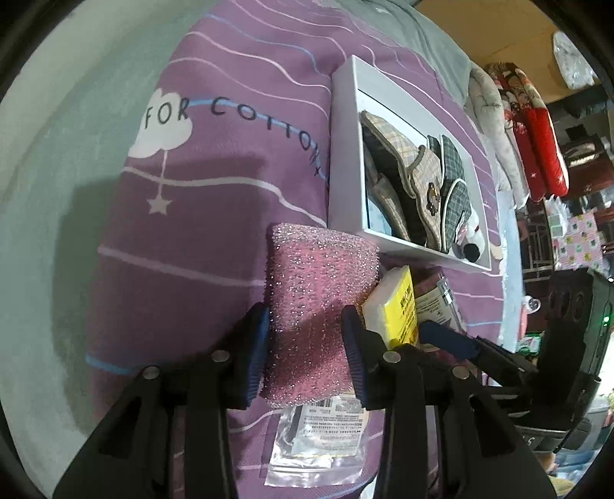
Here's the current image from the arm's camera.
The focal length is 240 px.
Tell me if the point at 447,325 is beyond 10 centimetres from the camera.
yes
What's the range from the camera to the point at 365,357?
~3.1 inches
